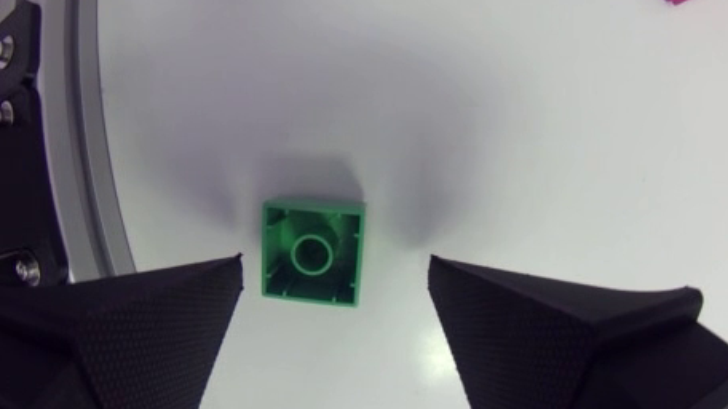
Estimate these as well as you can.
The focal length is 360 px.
Q: how far between the green square duplo brick near x=312, y=253 and the surface at x=235, y=168
In cm, please.
A: 4 centimeters.
Q: For this photo, is the surface at x=436, y=373 or the surface at x=71, y=226 closer to the camera?
A: The surface at x=71, y=226.
Q: How far apart are the surface at x=82, y=111 and the surface at x=436, y=373 in real space, point to point? In cm, please.
A: 19 centimeters.
Q: Give the 3D distance separating the surface at x=217, y=182 and the surface at x=503, y=189. In cm, please.
A: 11 centimeters.
Q: Quick check: how far is the surface at x=71, y=226 from the surface at x=272, y=131? In cm, please.
A: 9 centimeters.
Q: distance from camera to the surface at x=217, y=182? In cm, please.
A: 13 centimeters.
